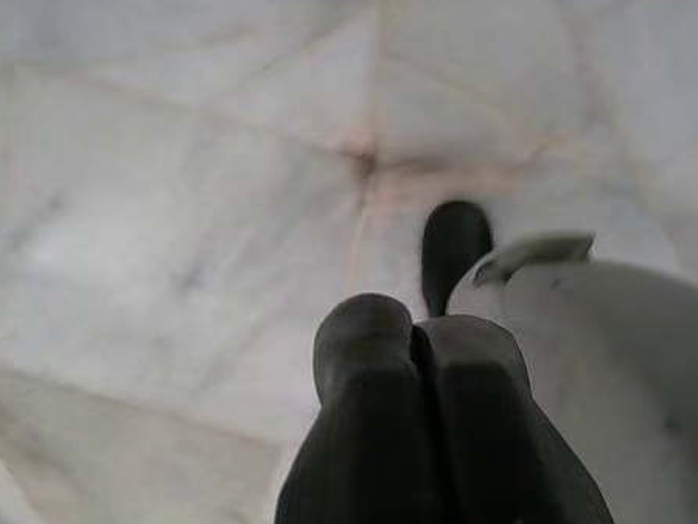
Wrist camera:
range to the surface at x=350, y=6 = 588 millimetres.
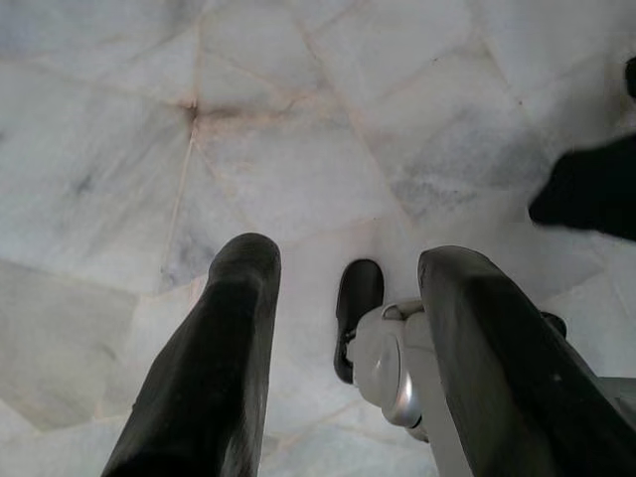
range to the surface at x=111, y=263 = 649 millimetres.
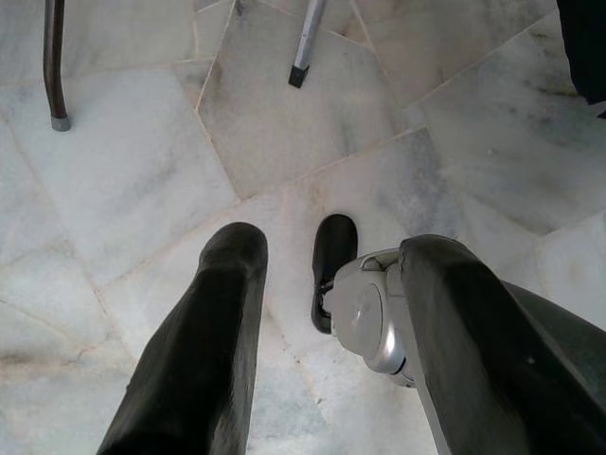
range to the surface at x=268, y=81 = 633 millimetres.
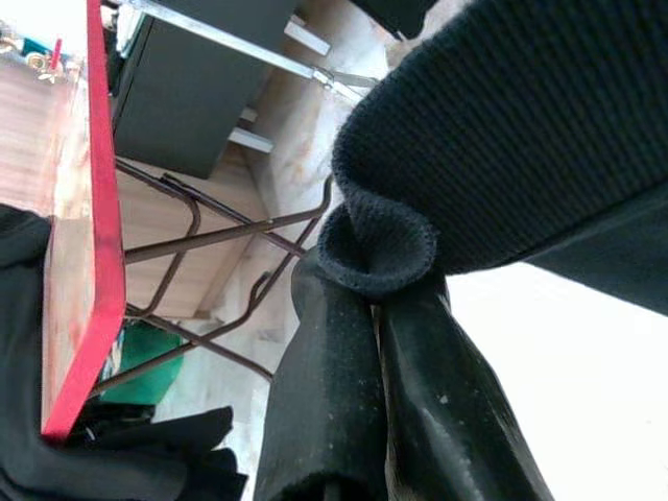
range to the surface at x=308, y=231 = 1080 millimetres.
